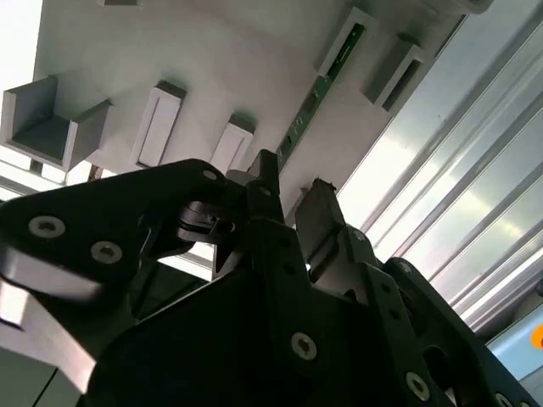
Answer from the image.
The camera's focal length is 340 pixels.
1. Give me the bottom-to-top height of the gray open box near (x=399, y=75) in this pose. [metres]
0.025 meters
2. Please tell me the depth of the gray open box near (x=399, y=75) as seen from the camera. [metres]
0.179 meters
